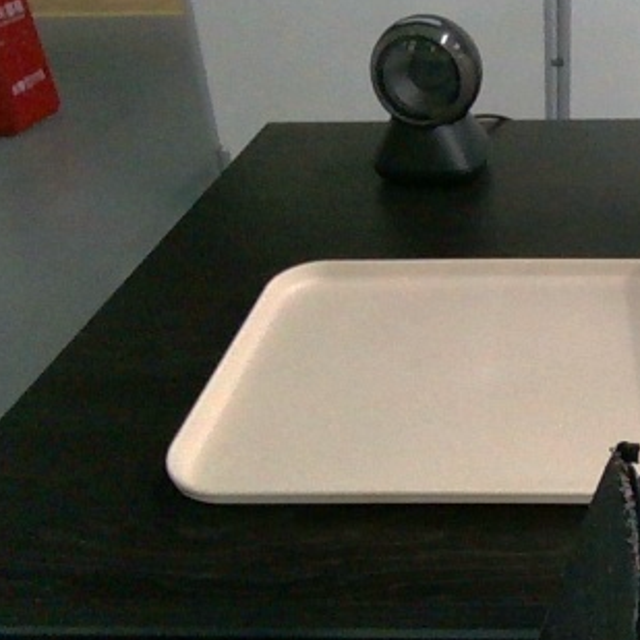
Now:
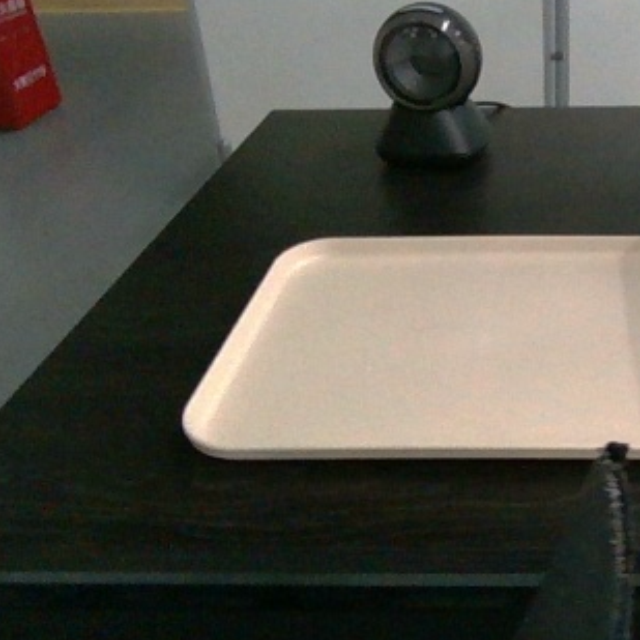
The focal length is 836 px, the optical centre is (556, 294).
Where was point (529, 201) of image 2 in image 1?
[530, 221]
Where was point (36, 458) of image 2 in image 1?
[13, 501]
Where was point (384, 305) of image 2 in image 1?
[380, 333]
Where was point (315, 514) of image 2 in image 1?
[306, 564]
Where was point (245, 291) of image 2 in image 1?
[236, 317]
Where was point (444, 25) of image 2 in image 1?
[443, 38]
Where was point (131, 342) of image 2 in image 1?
[117, 373]
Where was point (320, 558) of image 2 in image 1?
[310, 613]
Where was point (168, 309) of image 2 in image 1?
[157, 337]
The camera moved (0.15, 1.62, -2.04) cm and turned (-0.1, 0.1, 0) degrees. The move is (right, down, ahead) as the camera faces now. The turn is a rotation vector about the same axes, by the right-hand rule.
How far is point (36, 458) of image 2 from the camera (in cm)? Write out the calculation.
In image 1: (13, 501)
Lens distortion: small
Corrected for the turn = (13, 501) rotated by (0.1, -0.1, 0) degrees = (11, 500)
Disparity in y = 500 - 458 = 42 px
Pixels from centre = 500 - 294 = 206 px
Depth = (focal length * move down - pixels from centre * move ahead) / disparity = (836 * 1.62 - 206 * (-2.04)) / 42 = (1354.32 - (-420.24)) / 42 = 1774.56 / 42 = 42.3 cm
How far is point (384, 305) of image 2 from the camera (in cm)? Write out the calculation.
In image 1: (380, 333)
Lens distortion: small
Corrected for the turn = (380, 333) rotated by (0.1, -0.1, 0) degrees = (378, 332)
Disparity in y = 332 - 305 = 27 px
Pixels from centre = 332 - 294 = 38 px
Depth = (focal length * move down - pixels from centre * move ahead) / disparity = (836 * 1.62 - 38 * (-2.04)) / 27 = (1354.32 - (-77.52)) / 27 = 1431.84 / 27 = 53.0 cm
